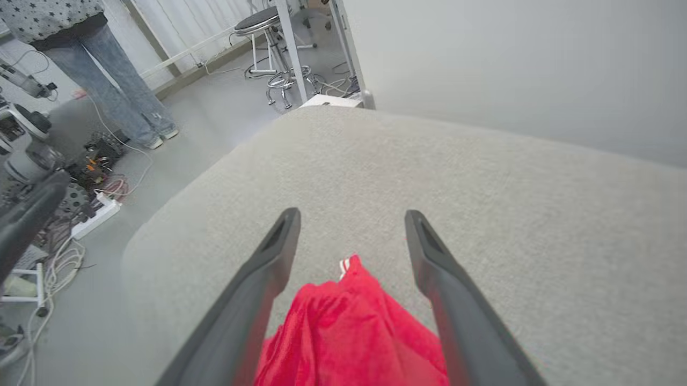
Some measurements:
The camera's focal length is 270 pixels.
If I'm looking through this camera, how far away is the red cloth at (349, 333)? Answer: Approximately 0.173 m.
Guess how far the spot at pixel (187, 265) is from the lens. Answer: Approximately 0.362 m.
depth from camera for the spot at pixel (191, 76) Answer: Approximately 3.127 m.
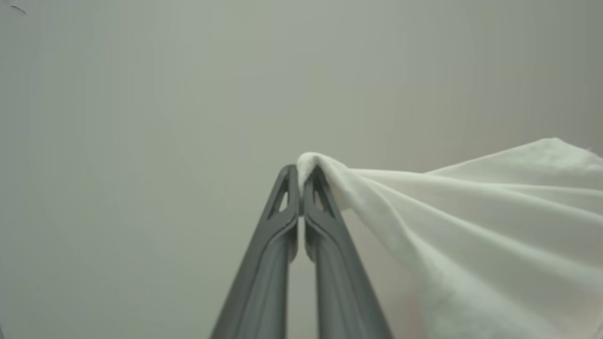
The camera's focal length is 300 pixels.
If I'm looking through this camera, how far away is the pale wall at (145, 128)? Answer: Approximately 0.351 m.
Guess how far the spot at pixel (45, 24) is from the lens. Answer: Approximately 0.341 m.
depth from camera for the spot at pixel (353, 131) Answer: Approximately 0.320 m.
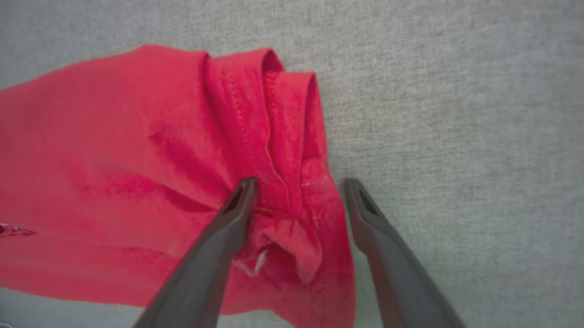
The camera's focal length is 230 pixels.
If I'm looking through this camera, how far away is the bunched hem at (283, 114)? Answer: Approximately 0.087 m.
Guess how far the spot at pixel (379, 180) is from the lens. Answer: Approximately 0.094 m.
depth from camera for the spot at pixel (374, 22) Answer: Approximately 0.088 m.
